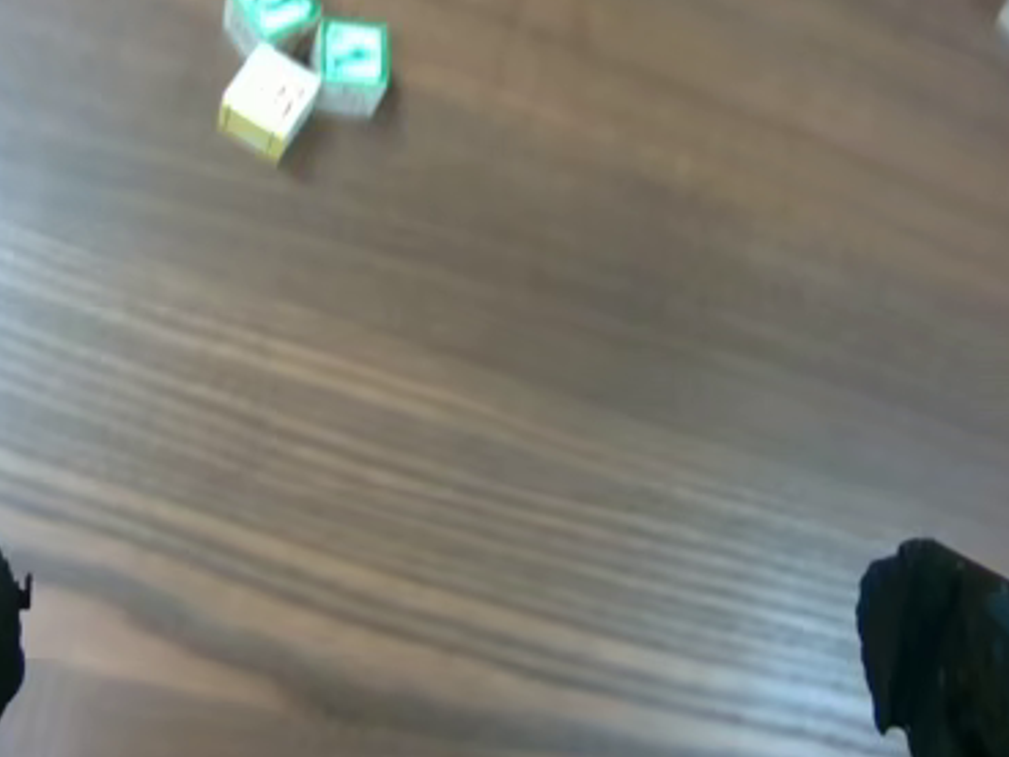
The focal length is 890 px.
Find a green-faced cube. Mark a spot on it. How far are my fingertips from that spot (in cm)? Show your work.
Where the fingertips would meet: at (446, 591), depth ≈ 9.5 cm
Green-faced cube: at (352, 53), depth ≈ 38.0 cm
Forward = object depth − fingertip depth = 38.0 − 9.5 = 28.5 cm
Right of the fingertips ≈ -4.3 cm
Down from the fingertips ≈ -12.9 cm
Total distance = √(forward² + right² + down²) = √(28.5² + (-4.3)² + (-12.9)²) = 31.6 cm
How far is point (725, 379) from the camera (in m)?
0.428
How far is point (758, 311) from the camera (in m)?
0.444
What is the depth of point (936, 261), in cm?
48.9
